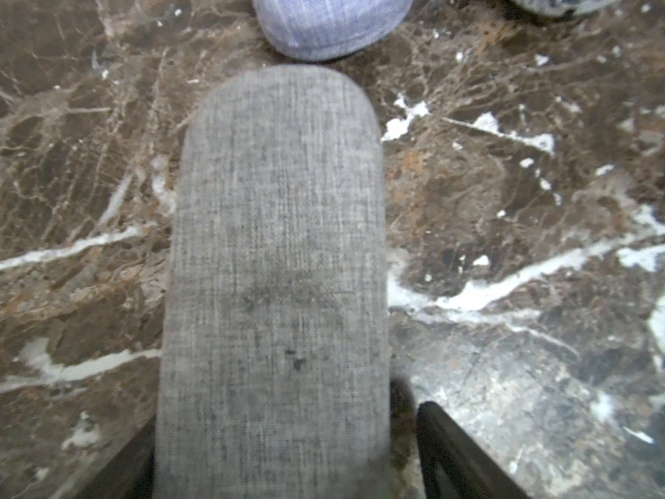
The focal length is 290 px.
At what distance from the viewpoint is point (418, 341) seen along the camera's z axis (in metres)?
0.109

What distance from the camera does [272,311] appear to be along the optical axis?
2.66 inches

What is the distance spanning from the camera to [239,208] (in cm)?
7.3

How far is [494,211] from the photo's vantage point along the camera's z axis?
0.120m

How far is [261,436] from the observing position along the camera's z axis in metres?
0.062

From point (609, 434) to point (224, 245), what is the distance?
0.140m

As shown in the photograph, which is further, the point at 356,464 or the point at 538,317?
the point at 538,317

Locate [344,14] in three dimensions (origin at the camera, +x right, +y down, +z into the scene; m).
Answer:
(0.003, -0.071, 0.097)

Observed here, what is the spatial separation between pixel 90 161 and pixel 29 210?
0.094 ft

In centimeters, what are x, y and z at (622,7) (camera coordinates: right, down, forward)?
(12.1, -9.6, 14.1)

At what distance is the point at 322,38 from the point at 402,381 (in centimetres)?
11.4

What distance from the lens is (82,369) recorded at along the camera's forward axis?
95 millimetres

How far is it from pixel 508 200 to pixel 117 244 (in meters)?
0.150

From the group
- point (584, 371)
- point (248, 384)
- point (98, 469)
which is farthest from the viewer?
point (584, 371)

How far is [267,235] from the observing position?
0.234ft

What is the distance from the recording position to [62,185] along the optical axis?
0.104 metres

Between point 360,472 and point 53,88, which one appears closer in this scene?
point 360,472

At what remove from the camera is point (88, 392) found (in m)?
0.094

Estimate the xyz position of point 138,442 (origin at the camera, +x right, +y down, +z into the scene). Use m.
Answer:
(-0.050, 0.046, 0.069)

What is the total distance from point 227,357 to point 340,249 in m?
0.036

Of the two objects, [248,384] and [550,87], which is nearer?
[248,384]

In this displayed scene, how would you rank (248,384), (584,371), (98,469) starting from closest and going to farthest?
1. (248,384)
2. (98,469)
3. (584,371)
